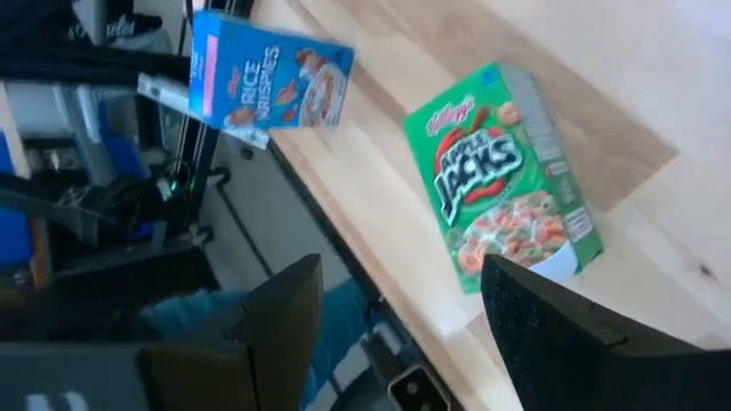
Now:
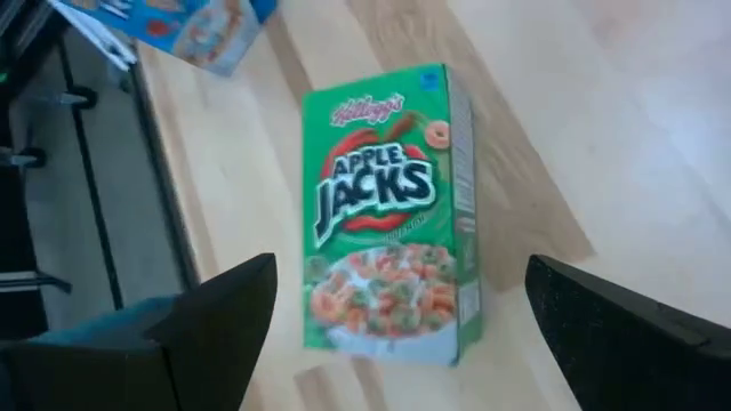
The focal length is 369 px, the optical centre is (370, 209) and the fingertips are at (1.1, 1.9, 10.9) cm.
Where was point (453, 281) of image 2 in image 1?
[557, 213]
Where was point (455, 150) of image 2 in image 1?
[524, 119]
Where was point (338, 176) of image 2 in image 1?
[446, 169]
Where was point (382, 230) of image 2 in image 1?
[491, 195]
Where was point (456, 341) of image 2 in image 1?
[575, 255]
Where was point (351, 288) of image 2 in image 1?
[484, 243]
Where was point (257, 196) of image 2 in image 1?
[390, 202]
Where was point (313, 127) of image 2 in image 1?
[416, 141]
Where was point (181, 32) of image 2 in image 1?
[300, 110]
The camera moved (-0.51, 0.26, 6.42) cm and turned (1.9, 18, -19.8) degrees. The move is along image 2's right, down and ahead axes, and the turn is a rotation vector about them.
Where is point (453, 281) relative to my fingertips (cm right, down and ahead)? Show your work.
Same point in image 1: (557, 213)
Lens distortion: small
Without the rotation = (557, 213) rotated by (-1.9, -18, 19.8) degrees = (417, 263)
Parallax in x = 417 - 453 = -36 px
Pixels from centre = 417 - 370 = 47 px
Depth = (focal length * move right - pixels from centre * move ahead) / parallax = (369 * (-0.51) - 47 * 6.42) / (-36) = (-188.19 - 301.74) / (-36) = -489.93 / (-36) = 13.6 cm
Right of the camera = (x - centre x) * depth / focal length = (453 - 370) * 13.6 / 369 = 3.1 cm
Down from the camera = (y - centre y) * depth / focal length = (281 - 209) * 13.6 / 369 = 2.7 cm
Offset = (right, down, depth) - fingertips = (3.1, 2.7, 13.6) - (1.1, 1.9, 10.9) = (2.0, 0.8, 2.7) cm
Is that point where the fingertips would close? no
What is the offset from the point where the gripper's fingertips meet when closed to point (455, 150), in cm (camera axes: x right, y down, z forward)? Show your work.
Same point in image 1: (524, 119)
Lens distortion: small
Without the rotation = (524, 119) rotated by (-1.9, -18, 19.8) degrees = (419, 172)
Parallax in x = 419 - 455 = -36 px
Pixels from centre = 419 - 370 = 49 px
Depth = (focal length * move right - pixels from centre * move ahead) / parallax = (369 * (-0.51) - 49 * 6.42) / (-36) = (-188.19 - 314.58) / (-36) = -502.77 / (-36) = 14.0 cm
Right of the camera = (x - centre x) * depth / focal length = (455 - 370) * 14.0 / 369 = 3.2 cm
Down from the camera = (y - centre y) * depth / focal length = (150 - 209) * 14.0 / 369 = -2.2 cm
Offset = (right, down, depth) - fingertips = (3.2, -2.2, 14.0) - (1.1, 1.9, 10.9) = (2.1, -4.1, 3.1) cm
Is that point where the fingertips would close? no
